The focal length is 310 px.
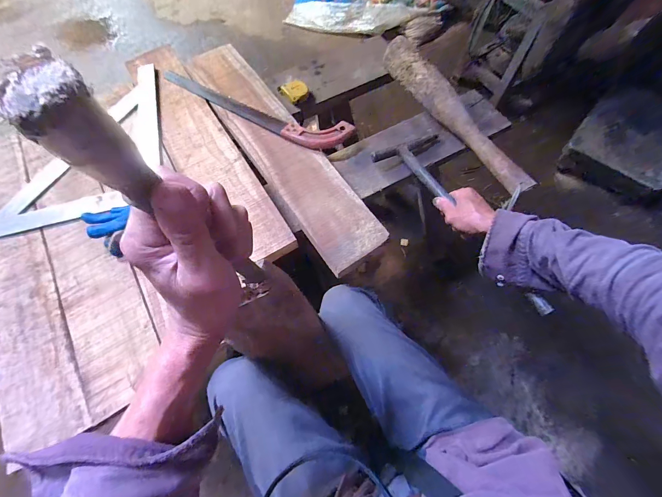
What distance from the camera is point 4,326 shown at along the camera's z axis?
52.1 cm

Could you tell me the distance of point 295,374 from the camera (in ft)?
1.67

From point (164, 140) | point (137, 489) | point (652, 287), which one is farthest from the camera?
point (164, 140)

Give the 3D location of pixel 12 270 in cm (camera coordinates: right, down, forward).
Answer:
(-57.3, 4.0, 56.2)

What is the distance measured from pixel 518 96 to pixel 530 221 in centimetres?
107.0

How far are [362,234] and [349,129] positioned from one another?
0.25 metres

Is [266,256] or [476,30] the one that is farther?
[476,30]

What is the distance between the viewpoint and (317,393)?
0.51 m

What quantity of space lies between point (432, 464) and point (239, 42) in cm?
221.7

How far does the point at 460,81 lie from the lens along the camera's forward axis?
1462 millimetres

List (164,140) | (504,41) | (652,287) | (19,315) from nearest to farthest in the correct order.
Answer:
(652,287) → (19,315) → (164,140) → (504,41)

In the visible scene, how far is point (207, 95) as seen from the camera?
2.417 ft

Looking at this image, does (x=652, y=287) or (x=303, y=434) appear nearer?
(x=652, y=287)

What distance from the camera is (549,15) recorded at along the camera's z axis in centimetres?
102.5

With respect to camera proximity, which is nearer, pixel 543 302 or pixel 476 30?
pixel 543 302

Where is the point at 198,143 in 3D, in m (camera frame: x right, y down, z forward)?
(-0.285, -0.227, 0.674)

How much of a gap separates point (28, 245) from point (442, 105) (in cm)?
86.3

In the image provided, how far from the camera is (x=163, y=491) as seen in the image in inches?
8.29

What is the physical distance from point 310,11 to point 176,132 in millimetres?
1388

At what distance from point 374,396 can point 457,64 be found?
5.054ft

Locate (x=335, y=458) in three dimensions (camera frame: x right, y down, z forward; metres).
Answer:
(0.006, 0.307, 0.457)

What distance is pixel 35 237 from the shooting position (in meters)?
0.58

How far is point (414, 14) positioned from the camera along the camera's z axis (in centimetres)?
154.7
